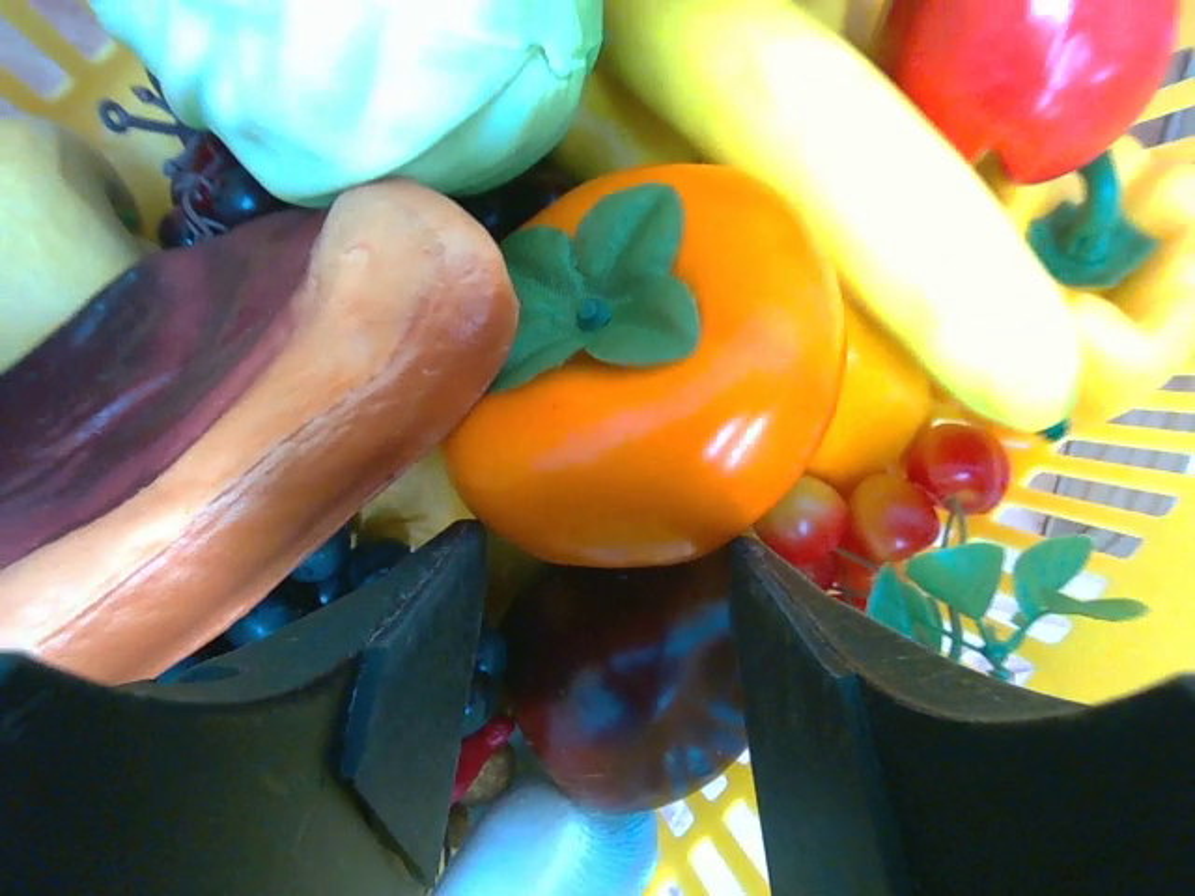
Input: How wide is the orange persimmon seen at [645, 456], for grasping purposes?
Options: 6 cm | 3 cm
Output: 6 cm
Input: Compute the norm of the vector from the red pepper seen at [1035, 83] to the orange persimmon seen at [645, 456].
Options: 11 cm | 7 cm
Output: 11 cm
